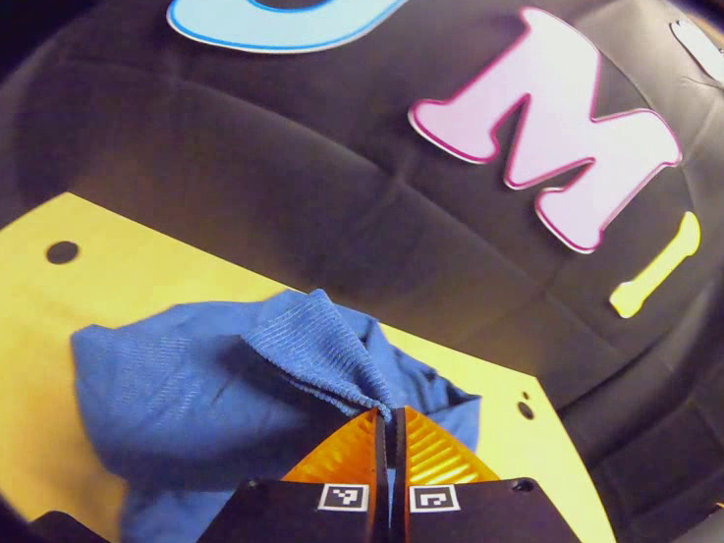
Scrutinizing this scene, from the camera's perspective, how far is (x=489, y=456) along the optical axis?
1.109 ft

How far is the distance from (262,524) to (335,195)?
368mm

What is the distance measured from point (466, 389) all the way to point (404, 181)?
0.374 m

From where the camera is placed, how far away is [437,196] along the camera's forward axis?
1.161ft

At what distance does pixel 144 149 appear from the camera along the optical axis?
32.7cm

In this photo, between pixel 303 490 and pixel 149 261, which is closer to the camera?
pixel 303 490

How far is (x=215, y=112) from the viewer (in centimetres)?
30.0

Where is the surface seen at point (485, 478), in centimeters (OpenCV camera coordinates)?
(3.5, 6.8, 6.7)

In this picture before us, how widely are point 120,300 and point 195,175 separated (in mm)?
205

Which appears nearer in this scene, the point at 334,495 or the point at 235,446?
the point at 334,495

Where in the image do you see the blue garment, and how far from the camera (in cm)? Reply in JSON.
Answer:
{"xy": [174, 401], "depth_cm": 20.1}

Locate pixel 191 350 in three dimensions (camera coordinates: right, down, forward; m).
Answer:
(-0.161, 0.078, 0.253)

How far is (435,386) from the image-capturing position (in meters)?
0.400

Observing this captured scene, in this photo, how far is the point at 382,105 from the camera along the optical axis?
0.287m

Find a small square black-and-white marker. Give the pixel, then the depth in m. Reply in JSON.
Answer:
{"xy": [344, 497], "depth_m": 0.058}

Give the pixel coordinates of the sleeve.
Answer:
(311, 347)

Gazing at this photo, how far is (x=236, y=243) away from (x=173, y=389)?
0.276 m

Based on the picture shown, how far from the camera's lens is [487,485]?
0.057 metres

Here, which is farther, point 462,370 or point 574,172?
point 462,370

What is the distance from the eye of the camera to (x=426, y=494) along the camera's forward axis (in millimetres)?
57
